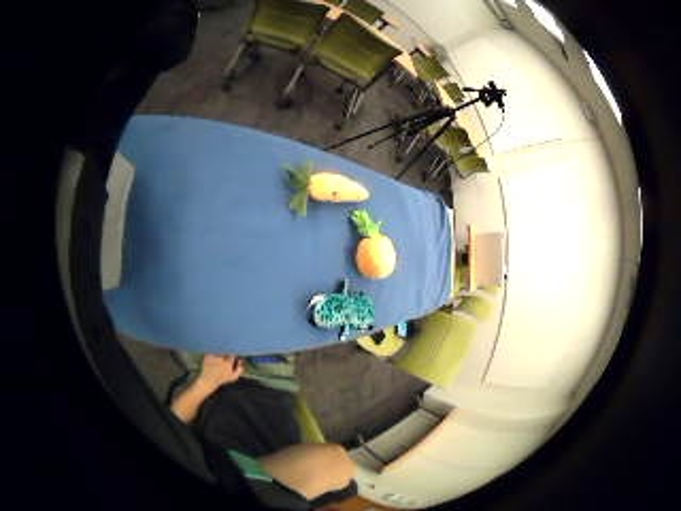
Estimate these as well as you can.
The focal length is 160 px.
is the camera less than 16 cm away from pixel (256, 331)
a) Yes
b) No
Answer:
b
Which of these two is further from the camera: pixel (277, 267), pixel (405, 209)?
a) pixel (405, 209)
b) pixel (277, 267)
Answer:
a
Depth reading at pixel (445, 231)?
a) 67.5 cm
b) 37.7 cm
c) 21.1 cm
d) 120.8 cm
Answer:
a
